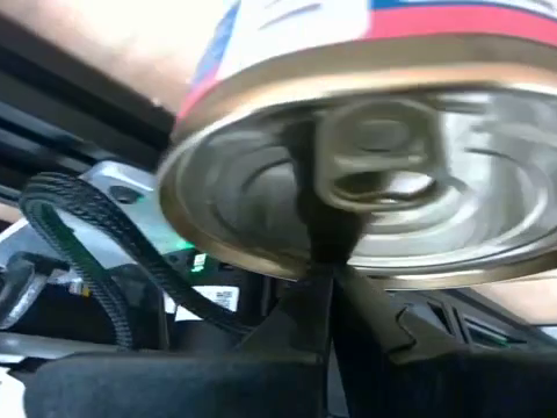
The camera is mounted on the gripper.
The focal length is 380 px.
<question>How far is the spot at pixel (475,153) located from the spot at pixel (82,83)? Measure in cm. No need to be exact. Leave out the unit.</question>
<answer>10</answer>
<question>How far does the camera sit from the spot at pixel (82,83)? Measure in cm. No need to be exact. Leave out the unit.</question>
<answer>10</answer>
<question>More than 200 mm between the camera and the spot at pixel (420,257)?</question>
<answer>no</answer>
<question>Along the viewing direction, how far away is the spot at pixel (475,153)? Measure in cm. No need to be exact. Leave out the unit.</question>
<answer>7</answer>
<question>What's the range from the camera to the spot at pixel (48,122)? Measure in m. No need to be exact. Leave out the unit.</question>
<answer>0.11</answer>
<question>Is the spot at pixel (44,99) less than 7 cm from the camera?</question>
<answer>no</answer>
